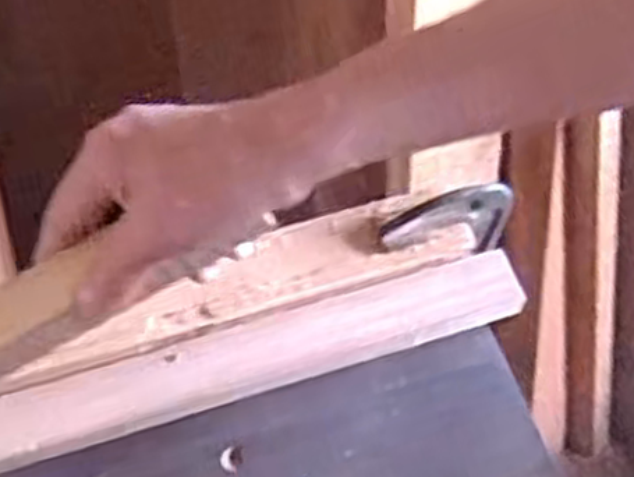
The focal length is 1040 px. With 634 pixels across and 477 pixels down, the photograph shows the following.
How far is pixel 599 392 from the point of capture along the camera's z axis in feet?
4.168

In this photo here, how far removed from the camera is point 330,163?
45.7 cm

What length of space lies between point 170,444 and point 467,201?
247 millimetres

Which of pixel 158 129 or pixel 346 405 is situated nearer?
pixel 158 129

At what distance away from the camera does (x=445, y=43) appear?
1.471ft

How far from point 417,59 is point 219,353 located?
27.9 cm

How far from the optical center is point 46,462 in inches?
24.87

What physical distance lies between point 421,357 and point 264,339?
4.19 inches

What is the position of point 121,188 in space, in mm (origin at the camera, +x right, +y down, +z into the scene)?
(-87, -22, 464)

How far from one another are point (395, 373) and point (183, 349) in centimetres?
13.9

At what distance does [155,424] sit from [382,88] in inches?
11.78

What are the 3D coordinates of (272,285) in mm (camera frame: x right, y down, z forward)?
(-29, 30, 669)

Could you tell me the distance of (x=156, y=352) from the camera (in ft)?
2.142

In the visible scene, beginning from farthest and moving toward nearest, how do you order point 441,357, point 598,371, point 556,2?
1. point 598,371
2. point 441,357
3. point 556,2

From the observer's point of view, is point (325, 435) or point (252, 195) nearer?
point (252, 195)

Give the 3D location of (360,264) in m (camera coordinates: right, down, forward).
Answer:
(0.028, 0.017, 0.681)

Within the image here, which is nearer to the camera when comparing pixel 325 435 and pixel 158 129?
pixel 158 129

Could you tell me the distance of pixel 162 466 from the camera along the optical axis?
0.643 metres

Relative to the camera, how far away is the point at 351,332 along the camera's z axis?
2.207 ft

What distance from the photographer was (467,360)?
0.688 metres

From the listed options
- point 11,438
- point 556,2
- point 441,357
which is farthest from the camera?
point 441,357

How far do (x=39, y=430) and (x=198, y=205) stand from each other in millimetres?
251

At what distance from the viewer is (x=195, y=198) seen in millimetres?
451
